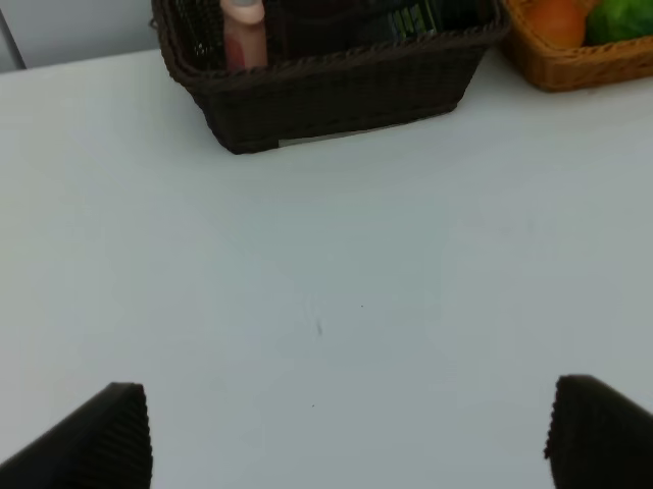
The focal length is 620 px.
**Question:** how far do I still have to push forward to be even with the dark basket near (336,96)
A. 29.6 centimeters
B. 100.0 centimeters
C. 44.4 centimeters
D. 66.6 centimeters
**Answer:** C

